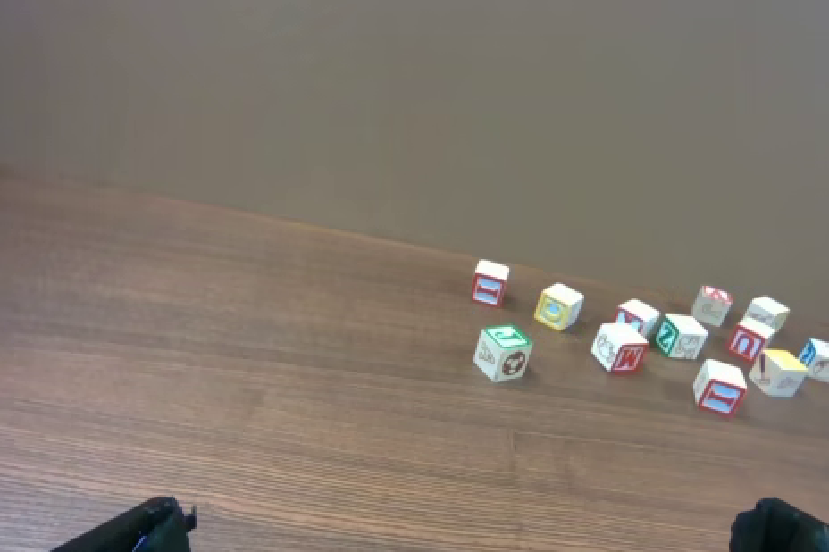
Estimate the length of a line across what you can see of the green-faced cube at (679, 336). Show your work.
Real size ≈ 3.9 cm
Endpoints: (659, 328), (701, 345)
Size in pixels = √((701 − 659)² + (345 − 328)²) = 45 px
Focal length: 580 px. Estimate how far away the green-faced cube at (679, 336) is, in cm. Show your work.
Depth = focal length × real size ÷ size in pixels = 580 × 3.9 ÷ 45 = 50.3 cm
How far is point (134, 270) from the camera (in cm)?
45.9
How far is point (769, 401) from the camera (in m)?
0.50
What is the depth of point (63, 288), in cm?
41.7
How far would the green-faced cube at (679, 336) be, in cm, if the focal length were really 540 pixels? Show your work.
Depth = focal length × real size ÷ size in pixels = 540 × 3.9 ÷ 45 = 46.8 cm
